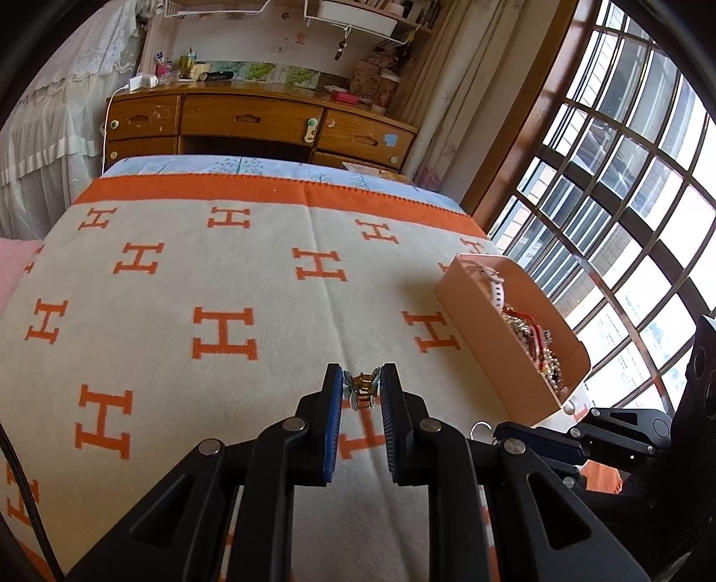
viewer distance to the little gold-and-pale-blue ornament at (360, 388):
5 in
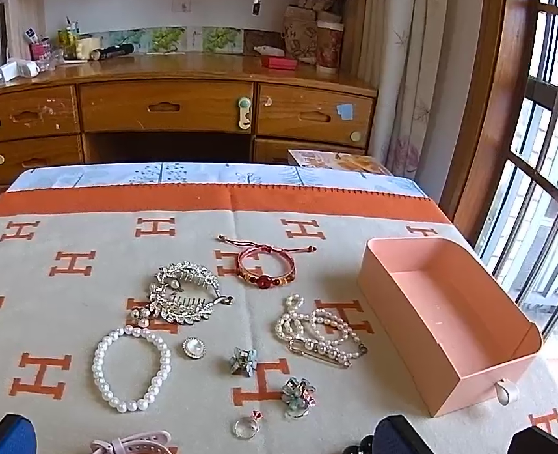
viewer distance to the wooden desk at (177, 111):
42 in
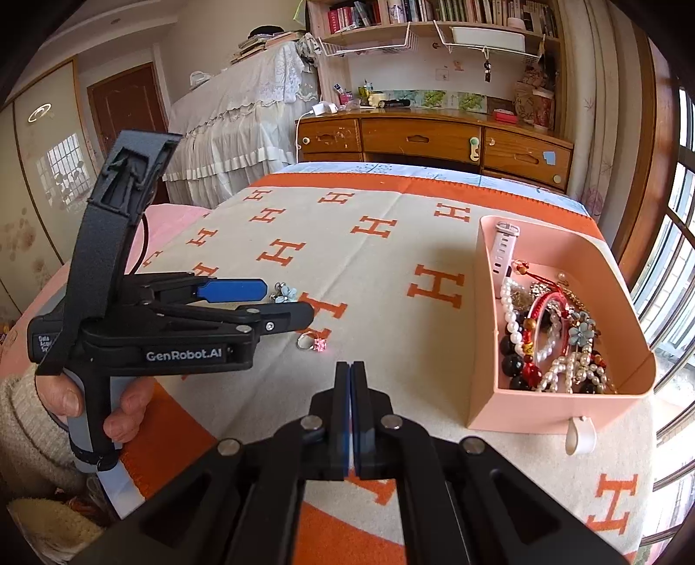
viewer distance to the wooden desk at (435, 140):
32 in
